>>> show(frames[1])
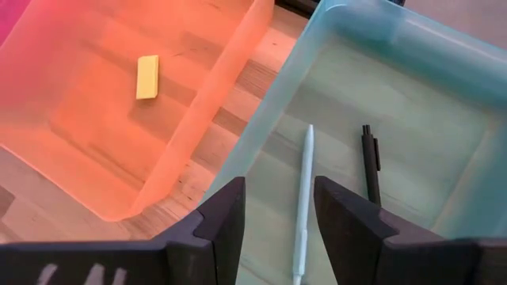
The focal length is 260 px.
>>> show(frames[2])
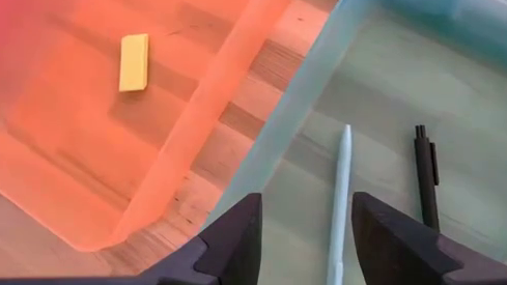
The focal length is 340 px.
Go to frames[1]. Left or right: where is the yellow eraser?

left

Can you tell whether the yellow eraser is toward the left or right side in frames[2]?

left

